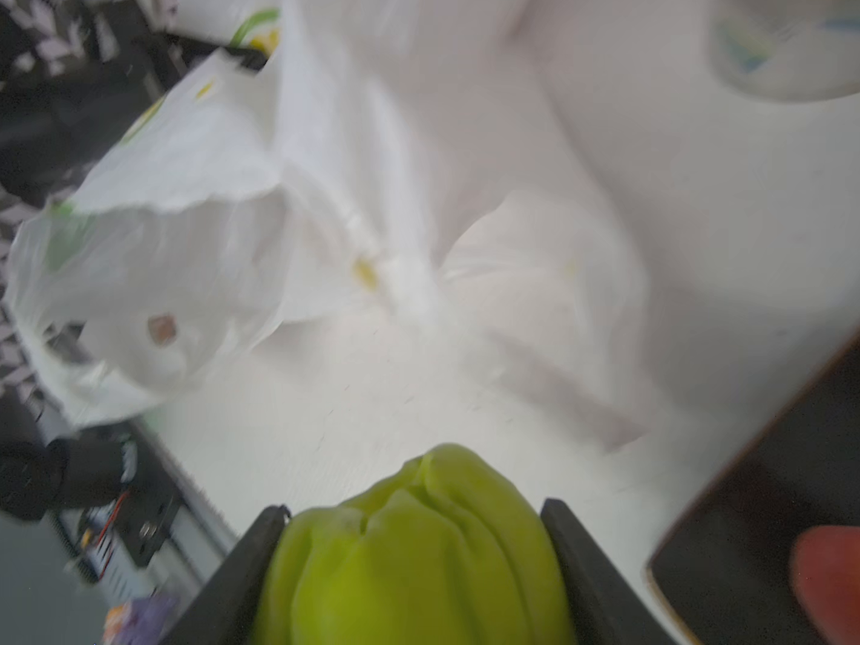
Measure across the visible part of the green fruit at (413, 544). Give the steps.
Real size ≈ 5.0 cm
Edge pixels: (278, 544), (551, 544)
Size in the image = 551 - 278 = 273 px
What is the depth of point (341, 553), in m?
0.07
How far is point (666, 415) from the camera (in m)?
0.20
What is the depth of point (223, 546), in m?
0.32
